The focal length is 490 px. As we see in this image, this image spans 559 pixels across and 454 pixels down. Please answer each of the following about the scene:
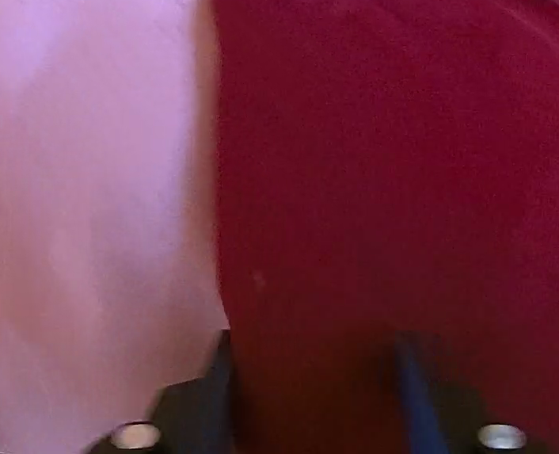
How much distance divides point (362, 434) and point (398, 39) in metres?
0.16

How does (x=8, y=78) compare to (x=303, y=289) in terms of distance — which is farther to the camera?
(x=8, y=78)

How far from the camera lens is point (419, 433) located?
8.7 centimetres

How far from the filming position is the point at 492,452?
6.7cm

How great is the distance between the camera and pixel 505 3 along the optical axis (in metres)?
0.23

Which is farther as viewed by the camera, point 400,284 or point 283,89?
point 283,89

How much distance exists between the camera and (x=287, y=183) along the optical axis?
0.470ft

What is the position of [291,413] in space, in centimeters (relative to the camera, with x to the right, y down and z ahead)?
(0.2, 4.4, 10.8)

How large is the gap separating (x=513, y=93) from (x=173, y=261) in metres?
0.15

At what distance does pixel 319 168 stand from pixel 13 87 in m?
0.12

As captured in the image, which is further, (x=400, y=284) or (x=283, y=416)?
(x=400, y=284)

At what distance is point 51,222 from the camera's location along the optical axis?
0.13 metres

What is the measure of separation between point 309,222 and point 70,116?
91 mm

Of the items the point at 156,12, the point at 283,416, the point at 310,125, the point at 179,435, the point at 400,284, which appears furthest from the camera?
the point at 156,12

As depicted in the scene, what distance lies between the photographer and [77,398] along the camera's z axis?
108 mm

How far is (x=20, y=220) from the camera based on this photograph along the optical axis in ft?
0.42

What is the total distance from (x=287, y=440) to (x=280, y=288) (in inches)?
1.54

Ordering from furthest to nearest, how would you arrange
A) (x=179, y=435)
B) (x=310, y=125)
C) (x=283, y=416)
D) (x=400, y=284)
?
(x=310, y=125)
(x=400, y=284)
(x=283, y=416)
(x=179, y=435)

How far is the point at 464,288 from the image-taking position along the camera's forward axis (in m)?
0.13

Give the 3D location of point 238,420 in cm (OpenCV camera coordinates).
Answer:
(-1.0, 4.5, 10.6)

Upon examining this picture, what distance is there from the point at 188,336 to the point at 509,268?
97 millimetres

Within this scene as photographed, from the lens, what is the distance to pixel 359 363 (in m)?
0.12

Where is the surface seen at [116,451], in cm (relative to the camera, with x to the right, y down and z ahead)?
(-2.8, 3.7, 7.2)
